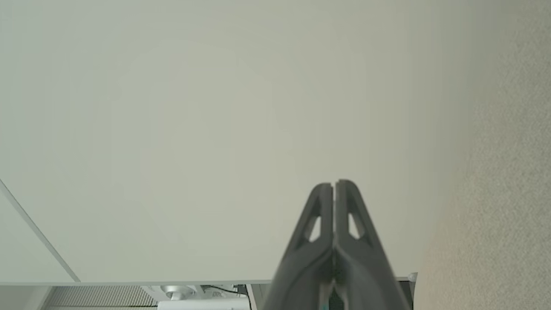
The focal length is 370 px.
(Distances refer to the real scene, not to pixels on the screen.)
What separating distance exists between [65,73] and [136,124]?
0.14 m

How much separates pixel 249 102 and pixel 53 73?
0.34m

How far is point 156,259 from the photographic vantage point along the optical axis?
3.288 ft

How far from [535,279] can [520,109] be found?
132 mm

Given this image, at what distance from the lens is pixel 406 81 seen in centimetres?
64.5

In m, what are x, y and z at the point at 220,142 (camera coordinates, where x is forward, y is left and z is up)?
(0.761, 0.109, 0.026)

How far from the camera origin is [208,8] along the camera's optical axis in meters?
0.61

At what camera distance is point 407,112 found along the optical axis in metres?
0.69

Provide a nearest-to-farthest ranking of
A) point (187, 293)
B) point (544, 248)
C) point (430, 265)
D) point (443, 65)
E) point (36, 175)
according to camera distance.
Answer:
1. point (544, 248)
2. point (430, 265)
3. point (443, 65)
4. point (36, 175)
5. point (187, 293)

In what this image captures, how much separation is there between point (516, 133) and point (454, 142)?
47.0 centimetres

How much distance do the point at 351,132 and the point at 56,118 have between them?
55.8 centimetres

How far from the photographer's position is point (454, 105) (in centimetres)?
66.6

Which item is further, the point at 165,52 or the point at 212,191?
the point at 212,191

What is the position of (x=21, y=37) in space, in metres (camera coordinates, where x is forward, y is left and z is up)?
(0.652, 0.409, 0.191)

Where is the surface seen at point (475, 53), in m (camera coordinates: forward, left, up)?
(0.598, -0.348, 0.178)

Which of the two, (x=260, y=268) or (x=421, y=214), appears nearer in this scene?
(x=421, y=214)

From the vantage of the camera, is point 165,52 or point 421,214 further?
point 421,214

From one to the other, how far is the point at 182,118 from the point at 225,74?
130 mm

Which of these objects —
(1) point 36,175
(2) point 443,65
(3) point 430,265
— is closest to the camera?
(3) point 430,265

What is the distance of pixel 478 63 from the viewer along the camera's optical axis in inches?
23.83

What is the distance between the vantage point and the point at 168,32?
2.092 ft

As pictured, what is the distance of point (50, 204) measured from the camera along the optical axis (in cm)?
89.6

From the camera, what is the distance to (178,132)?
754 mm
